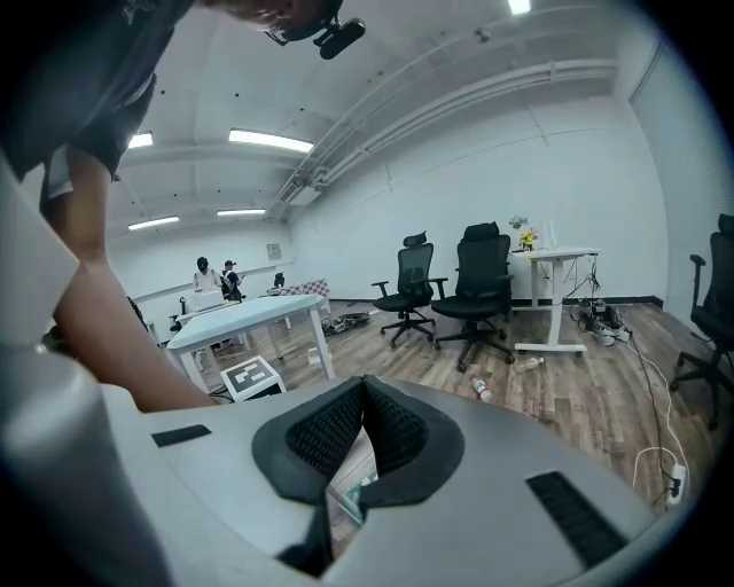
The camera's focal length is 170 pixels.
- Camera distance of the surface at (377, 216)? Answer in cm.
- Around 310.6 centimeters.
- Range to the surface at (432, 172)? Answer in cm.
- That's 221.8 centimeters.
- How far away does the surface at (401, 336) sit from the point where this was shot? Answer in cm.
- Around 190.8 centimeters.
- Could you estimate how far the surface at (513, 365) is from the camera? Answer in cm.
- It's about 96.2 centimeters away.
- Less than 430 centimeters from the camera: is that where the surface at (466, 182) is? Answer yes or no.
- yes
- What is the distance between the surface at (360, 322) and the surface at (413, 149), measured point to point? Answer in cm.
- I get 291.3 centimeters.
